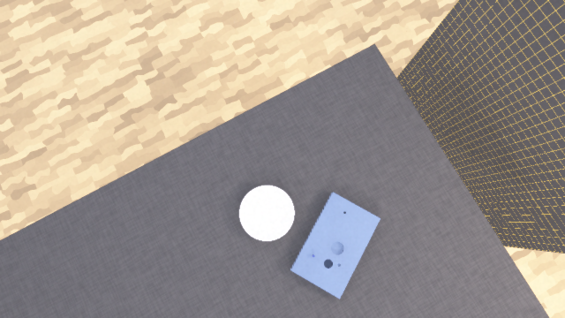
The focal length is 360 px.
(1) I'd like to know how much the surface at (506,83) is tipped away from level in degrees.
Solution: 90
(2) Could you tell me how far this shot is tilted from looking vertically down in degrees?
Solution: 10
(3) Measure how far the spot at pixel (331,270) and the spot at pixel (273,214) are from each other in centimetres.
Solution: 14.7
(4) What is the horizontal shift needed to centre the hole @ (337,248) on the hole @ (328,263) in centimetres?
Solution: 3.2
